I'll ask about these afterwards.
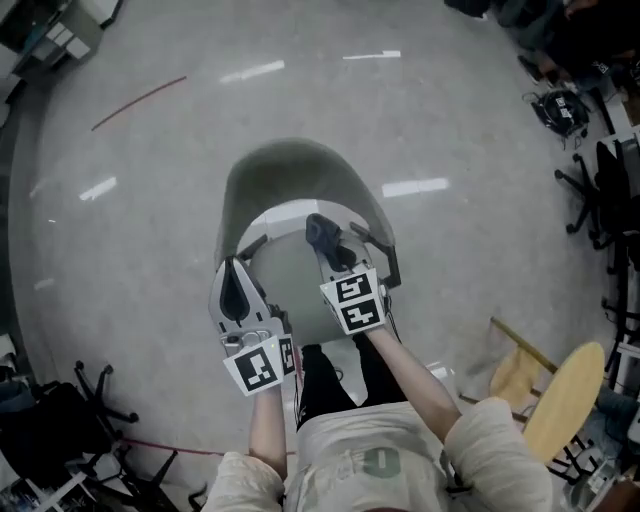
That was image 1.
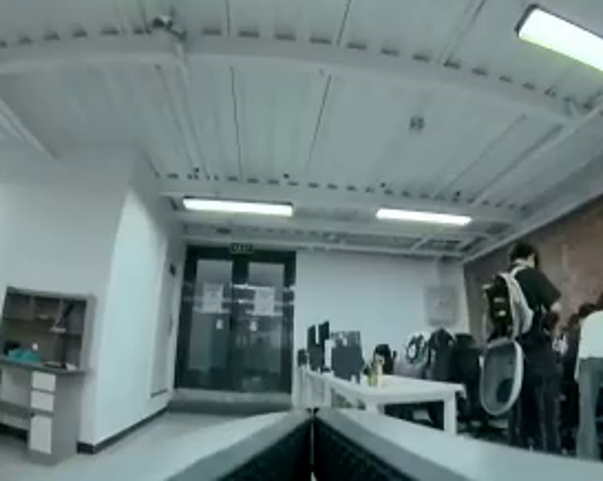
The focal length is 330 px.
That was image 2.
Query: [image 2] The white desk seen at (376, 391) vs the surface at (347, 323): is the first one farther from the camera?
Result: No
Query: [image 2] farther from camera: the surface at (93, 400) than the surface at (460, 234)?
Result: No
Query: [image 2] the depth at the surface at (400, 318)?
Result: The surface at (400, 318) sits about 4.95m away.
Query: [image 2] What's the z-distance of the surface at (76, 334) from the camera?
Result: About 2.35m from the camera.
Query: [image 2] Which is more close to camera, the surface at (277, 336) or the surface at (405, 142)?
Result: The surface at (405, 142) is nearer the lens.
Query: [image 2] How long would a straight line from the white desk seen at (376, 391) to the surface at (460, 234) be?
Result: About 3.61m, straight-line.
